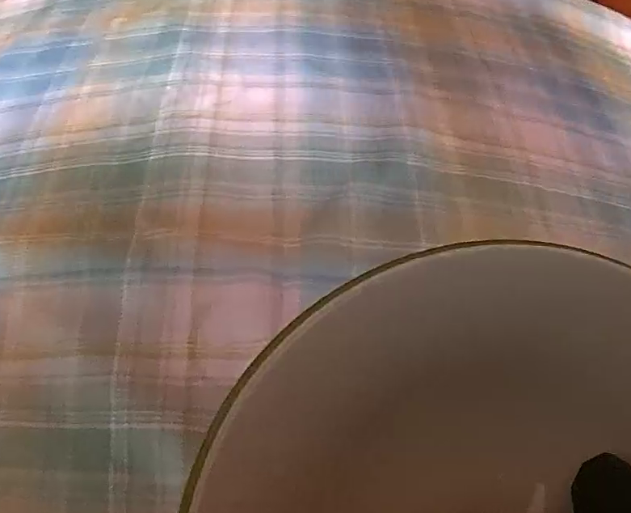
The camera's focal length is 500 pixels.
Input: Figure out whether the plaid tablecloth seen at <66, 235> or the top bowl seen at <471, 438> is nearer the camera.
Output: top bowl
Input: Looking at this photo, what's the depth of the spot at <167, 32>, in centimeters? Just the number.
Output: 28.3
Input: What distance is the spot at <159, 274> from the camera at, in centimeters? Just the number.
Output: 18.7
Input: How far is the spot at <115, 262> from me, looking through this camera, in centimeters? Just the number.
Output: 18.8
Input: distance from the plaid tablecloth seen at <66, 235> to the spot at <115, 262>, in centimeters? Just the number.
Output: 3.0
Input: Out of the spot at <467, 451> and the spot at <405, 156>, which is closer in?
Output: spot at <467, 451>
Input: Is the spot at <454, 222> out past 50 centimetres from the camera? (Y/N)
Output: N
Input: Report the depth value at the spot at <342, 370>. Measure in centimeters. Just the number.
Output: 9.2
